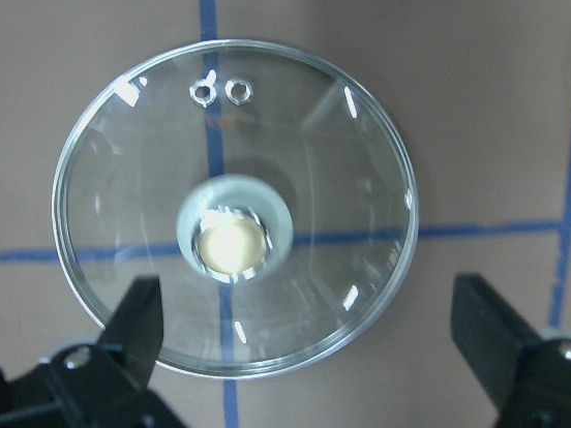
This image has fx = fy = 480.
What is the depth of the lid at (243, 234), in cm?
30.7
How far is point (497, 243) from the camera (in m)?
0.313
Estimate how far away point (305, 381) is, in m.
0.322
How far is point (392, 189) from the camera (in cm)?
30.5
